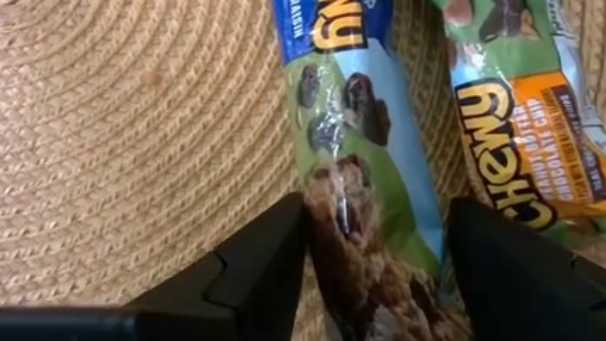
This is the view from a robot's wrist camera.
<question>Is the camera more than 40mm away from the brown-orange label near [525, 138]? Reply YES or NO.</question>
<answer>YES</answer>
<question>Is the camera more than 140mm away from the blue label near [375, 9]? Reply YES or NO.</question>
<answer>NO</answer>
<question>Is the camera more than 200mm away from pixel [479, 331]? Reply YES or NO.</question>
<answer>NO</answer>
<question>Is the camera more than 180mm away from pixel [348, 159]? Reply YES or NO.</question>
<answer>NO</answer>
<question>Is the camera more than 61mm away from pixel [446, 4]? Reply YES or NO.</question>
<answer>YES</answer>
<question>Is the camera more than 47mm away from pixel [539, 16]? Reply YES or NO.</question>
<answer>YES</answer>
